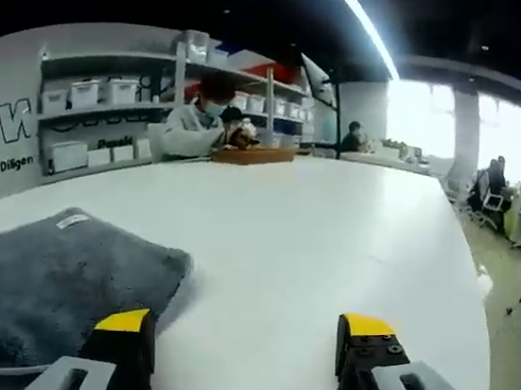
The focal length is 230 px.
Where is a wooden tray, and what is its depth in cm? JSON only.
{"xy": [255, 156], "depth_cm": 91.6}
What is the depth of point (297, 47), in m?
3.212
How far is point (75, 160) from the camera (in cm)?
172.8
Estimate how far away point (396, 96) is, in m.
3.598
